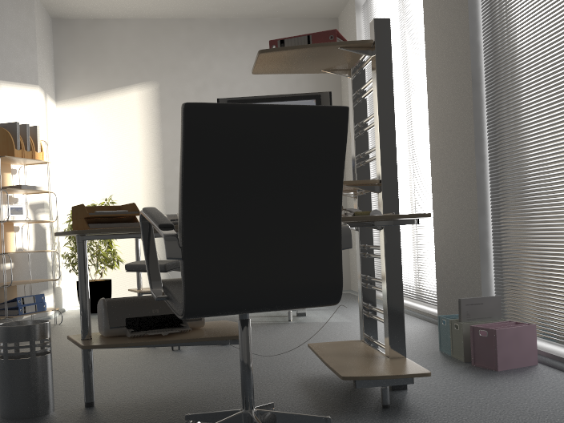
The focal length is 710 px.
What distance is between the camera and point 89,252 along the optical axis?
6.83 metres

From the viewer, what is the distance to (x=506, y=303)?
3.94 m

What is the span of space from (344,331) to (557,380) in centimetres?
193

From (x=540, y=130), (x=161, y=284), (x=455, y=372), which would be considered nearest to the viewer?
(x=161, y=284)

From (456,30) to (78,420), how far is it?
3.13 metres

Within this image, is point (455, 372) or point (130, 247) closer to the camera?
point (455, 372)

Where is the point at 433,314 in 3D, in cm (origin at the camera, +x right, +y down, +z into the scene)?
(108, 73, 502)

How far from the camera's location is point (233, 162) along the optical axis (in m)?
1.98

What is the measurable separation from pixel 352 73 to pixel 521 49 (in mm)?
934

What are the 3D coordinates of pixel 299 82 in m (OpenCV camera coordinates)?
(0.19, -1.38, 7.69)

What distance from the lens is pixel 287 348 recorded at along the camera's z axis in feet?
13.7

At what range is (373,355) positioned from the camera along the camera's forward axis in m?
3.04

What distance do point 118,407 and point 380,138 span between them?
1552 millimetres

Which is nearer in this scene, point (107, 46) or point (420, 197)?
point (420, 197)

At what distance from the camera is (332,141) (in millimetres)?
2067

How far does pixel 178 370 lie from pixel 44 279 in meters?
2.78

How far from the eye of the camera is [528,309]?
369 cm

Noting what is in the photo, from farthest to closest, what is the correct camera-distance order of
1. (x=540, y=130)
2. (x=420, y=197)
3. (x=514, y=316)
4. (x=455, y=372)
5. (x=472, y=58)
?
(x=420, y=197) → (x=472, y=58) → (x=514, y=316) → (x=540, y=130) → (x=455, y=372)

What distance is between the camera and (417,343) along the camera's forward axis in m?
4.13

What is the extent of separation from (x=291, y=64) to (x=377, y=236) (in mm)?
3637

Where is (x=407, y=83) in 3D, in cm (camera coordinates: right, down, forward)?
(100, -102, 569)

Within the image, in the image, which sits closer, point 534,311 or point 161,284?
point 161,284

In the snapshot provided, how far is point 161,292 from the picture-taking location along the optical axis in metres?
2.23
